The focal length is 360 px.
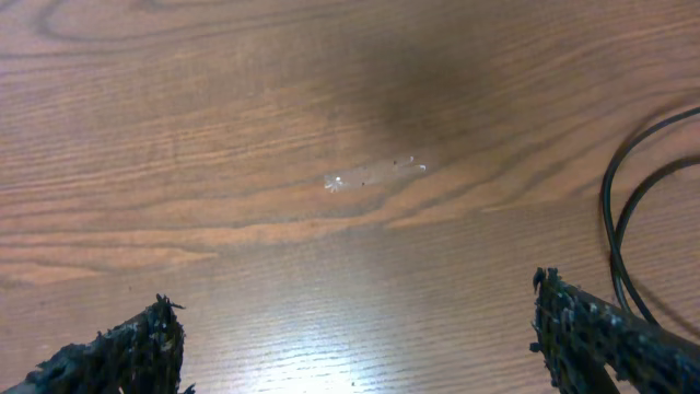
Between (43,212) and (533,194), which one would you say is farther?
(43,212)

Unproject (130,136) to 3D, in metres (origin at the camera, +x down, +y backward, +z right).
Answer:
(-0.053, -0.316, -0.194)

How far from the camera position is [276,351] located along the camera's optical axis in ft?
0.921

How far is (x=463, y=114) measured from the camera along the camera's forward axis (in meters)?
0.291

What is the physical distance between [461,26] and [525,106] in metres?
0.087

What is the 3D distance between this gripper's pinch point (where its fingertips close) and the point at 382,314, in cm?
19.3

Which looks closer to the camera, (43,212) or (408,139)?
(408,139)

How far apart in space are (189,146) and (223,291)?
0.423 ft

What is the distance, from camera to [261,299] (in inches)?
11.30

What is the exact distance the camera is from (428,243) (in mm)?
281

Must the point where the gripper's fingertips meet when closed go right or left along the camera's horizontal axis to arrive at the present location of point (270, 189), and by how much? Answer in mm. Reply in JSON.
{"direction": "left", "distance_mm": 63}

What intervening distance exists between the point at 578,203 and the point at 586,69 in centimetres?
11.1

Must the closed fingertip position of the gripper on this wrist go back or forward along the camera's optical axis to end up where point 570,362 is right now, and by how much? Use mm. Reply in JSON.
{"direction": "back", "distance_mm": 23}

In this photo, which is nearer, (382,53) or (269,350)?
(269,350)

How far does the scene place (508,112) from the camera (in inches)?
11.35

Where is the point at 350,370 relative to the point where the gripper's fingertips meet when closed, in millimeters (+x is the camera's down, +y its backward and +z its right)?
(101, -179, 3)

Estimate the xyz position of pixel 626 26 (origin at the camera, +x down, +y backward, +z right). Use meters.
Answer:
(-0.138, -0.288, 0.229)

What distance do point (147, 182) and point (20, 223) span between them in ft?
0.406

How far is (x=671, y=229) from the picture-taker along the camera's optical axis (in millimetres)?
265

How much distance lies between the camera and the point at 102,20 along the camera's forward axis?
33.4 centimetres

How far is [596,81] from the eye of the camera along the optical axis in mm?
285

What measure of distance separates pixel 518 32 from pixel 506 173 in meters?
0.122

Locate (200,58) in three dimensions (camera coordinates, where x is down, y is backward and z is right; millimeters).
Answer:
(-124, -320, -132)

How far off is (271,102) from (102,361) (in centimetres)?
26.5

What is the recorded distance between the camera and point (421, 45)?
0.302 m
